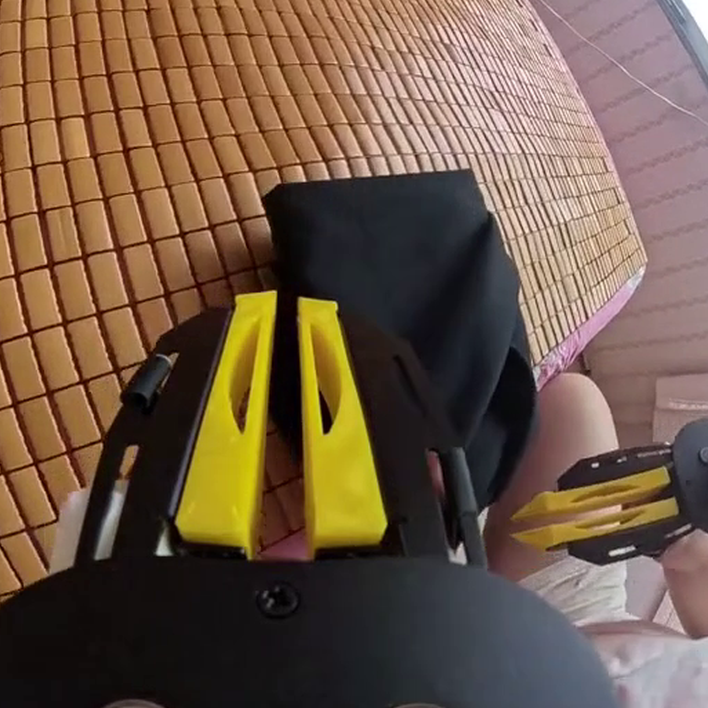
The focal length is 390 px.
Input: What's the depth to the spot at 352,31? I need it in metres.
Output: 0.417 metres
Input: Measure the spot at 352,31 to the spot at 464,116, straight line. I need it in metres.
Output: 0.215 metres
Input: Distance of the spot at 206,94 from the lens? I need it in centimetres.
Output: 30.5 centimetres
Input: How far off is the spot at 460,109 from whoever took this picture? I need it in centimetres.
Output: 52.2 centimetres
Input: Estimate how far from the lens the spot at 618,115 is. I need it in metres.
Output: 1.246 metres
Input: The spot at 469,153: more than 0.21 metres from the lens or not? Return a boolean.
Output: true
